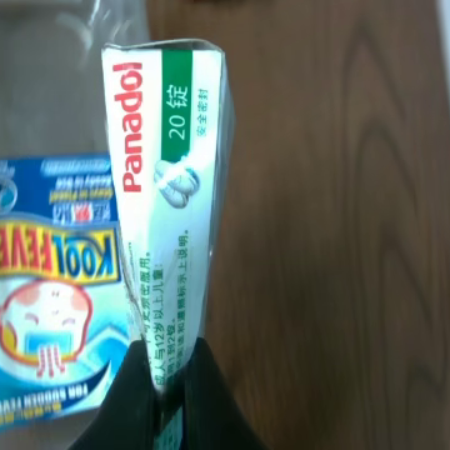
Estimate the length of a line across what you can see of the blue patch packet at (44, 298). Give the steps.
Actual size ≈ 17.1 cm
Endpoints: (28, 159), (58, 416)
Size in the image = √((58 - 28)² + (416 - 159)²) = 259 px
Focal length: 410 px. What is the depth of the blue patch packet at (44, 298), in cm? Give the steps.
Distance from the camera = focal length · actual size / size in the image = 410 · 17.1 / 259 = 27.1 cm
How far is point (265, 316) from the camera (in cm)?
35.0
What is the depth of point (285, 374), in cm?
35.6
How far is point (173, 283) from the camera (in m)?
0.075
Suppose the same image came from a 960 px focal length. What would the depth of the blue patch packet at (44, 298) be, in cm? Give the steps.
Distance from the camera = focal length · actual size / size in the image = 960 · 17.1 / 259 = 63.4 cm
